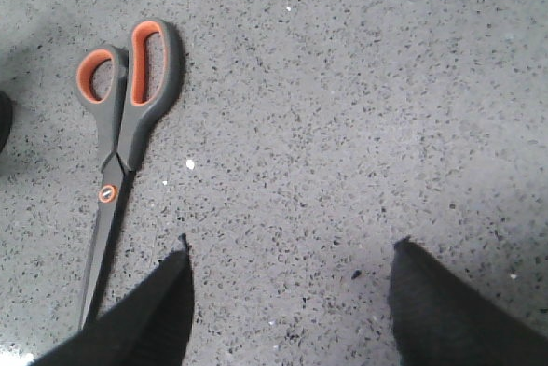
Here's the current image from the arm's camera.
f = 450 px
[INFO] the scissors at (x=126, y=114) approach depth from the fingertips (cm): 17.6
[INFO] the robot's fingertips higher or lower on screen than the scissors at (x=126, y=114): lower
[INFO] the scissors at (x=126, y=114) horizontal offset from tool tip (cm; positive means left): 10.1
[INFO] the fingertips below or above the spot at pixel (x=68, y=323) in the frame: above
